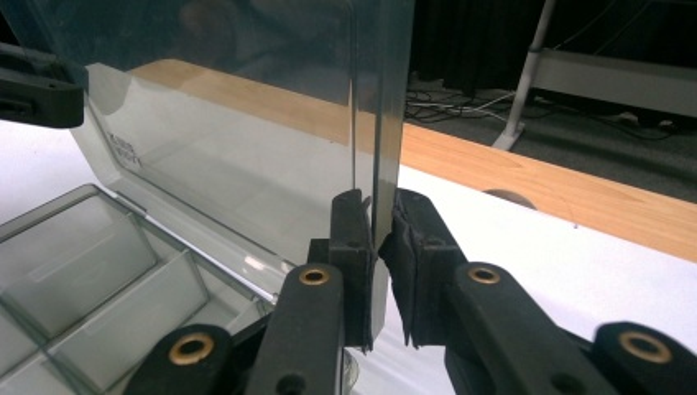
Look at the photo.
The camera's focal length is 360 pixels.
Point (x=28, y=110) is ten centimetres above the table.
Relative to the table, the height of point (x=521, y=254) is zero centimetres.
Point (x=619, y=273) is zero centimetres above the table.
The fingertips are nine centimetres off the table.
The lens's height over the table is seventeen centimetres.
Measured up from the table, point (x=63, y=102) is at ten centimetres.
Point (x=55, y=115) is nine centimetres above the table.
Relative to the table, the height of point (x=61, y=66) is eleven centimetres.
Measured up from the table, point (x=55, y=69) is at ten centimetres.
